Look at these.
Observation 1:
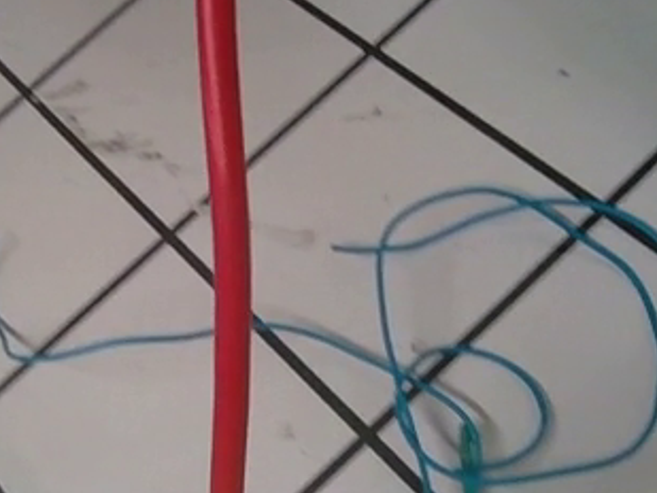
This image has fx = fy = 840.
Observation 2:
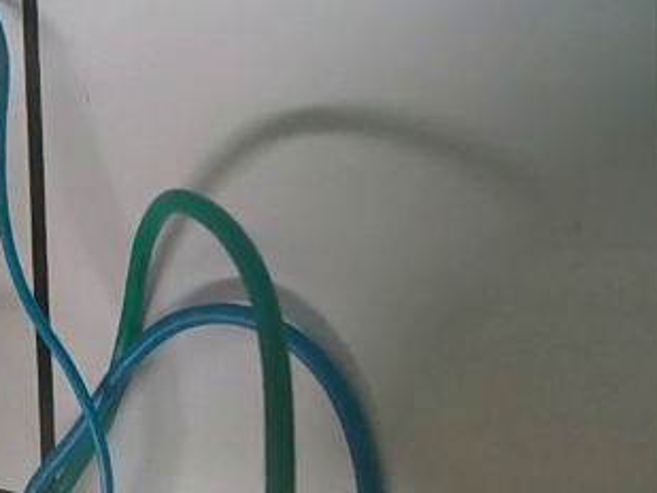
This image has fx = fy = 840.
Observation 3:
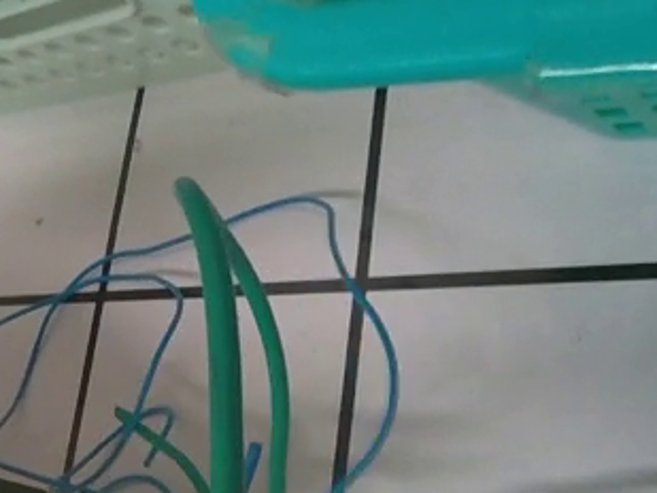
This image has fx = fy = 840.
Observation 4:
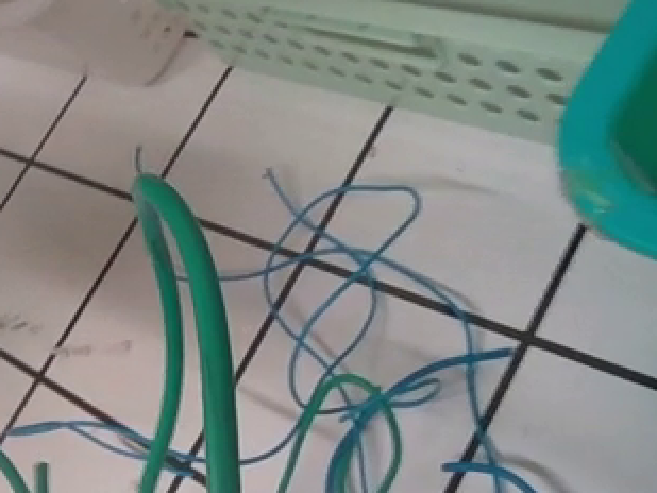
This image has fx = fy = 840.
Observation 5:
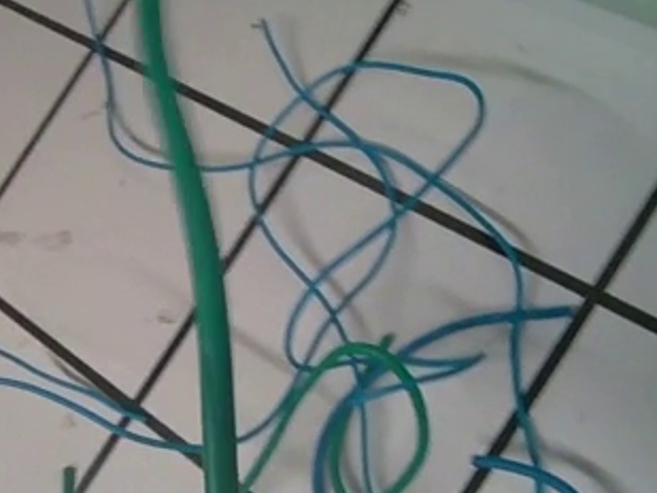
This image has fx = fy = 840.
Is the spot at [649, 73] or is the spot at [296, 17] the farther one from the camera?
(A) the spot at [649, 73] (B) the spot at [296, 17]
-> B
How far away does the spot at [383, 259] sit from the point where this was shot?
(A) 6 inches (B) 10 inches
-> B
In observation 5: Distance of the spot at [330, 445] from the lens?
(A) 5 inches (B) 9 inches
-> B
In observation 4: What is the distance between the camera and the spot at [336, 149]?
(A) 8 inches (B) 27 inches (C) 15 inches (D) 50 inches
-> C
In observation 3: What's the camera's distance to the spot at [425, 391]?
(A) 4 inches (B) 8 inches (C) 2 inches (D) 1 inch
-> B
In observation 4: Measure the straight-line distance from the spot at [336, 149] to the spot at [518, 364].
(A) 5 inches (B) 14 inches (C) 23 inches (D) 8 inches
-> A
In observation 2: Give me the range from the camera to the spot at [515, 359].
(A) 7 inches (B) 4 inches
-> B
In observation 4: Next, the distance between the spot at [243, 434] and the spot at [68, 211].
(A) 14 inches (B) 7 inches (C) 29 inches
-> B
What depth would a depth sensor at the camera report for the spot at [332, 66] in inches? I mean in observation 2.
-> 4 inches.
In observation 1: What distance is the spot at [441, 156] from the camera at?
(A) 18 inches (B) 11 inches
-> B
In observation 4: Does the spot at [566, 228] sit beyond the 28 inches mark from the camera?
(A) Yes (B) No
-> B
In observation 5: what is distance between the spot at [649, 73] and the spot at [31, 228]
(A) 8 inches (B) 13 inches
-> A
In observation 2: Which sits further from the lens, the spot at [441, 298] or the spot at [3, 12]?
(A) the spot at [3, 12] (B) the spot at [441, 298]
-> A
